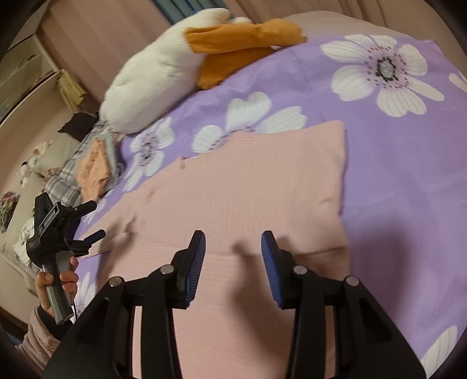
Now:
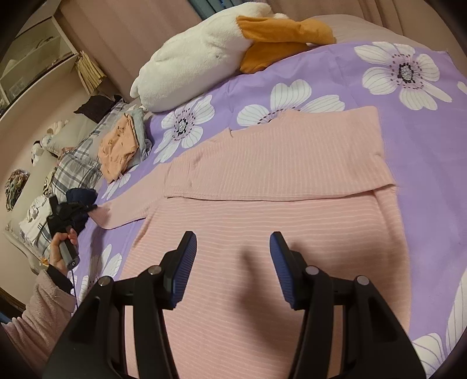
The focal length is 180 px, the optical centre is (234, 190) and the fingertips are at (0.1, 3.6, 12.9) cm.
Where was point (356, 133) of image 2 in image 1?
[306, 163]
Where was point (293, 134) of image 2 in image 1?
[239, 164]
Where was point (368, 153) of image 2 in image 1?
[316, 198]
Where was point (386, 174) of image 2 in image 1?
[335, 232]
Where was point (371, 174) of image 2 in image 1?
[317, 230]
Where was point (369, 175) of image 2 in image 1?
[314, 230]
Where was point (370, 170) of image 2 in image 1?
[315, 224]
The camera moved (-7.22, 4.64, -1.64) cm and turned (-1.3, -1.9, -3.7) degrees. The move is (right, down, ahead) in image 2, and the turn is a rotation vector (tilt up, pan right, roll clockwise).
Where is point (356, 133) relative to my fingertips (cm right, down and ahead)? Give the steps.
In image 1: (306, 163)
Lens distortion: too large to triangulate
Depth ≈ 17.8 cm
Right of the camera ≈ 15.2 cm
Down from the camera ≈ -7.2 cm
Offset = (right, down, depth) − fingertips = (15.2, -7.2, 17.8) − (0.1, 3.6, 12.9) = (15.1, -10.8, 4.9) cm
Would closing now pinch that exact spot? no
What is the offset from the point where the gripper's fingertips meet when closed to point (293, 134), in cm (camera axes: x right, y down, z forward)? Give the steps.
In image 1: (239, 164)
Lens distortion: too large to triangulate
Depth ≈ 25.2 cm
Right of the camera ≈ 8.9 cm
Down from the camera ≈ -8.5 cm
Offset = (right, down, depth) − fingertips = (8.9, -8.5, 25.2) − (0.1, 3.6, 12.9) = (8.8, -12.1, 12.3) cm
Would closing now pinch that exact spot? no
